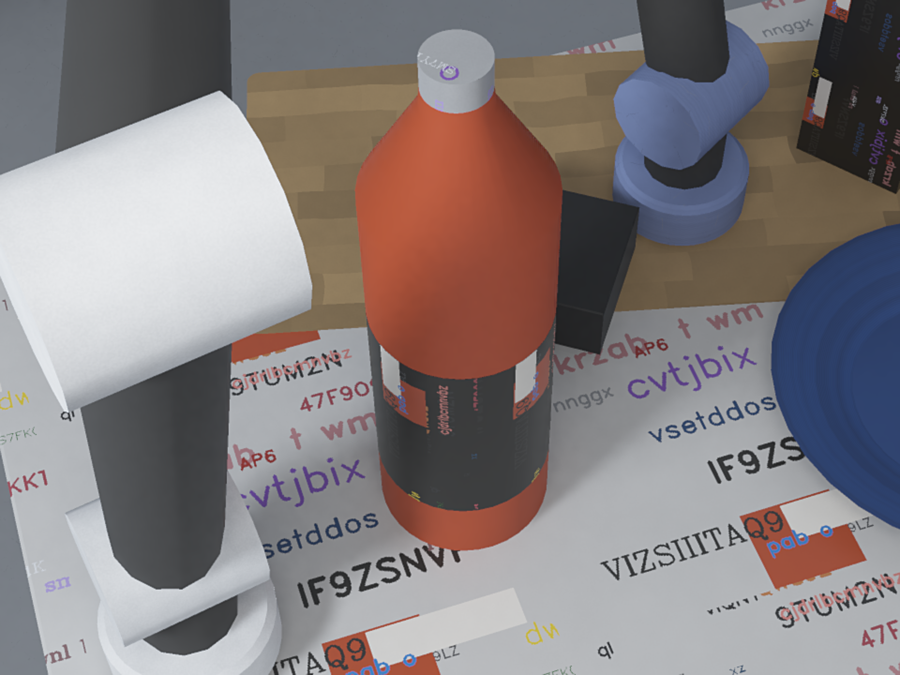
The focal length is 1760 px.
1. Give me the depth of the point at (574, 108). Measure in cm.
The point at (574, 108) sits about 108.9cm away.
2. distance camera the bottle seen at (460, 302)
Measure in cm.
Depth: 73.8cm.
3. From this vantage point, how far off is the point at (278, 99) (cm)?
I'd estimate 109.7cm.
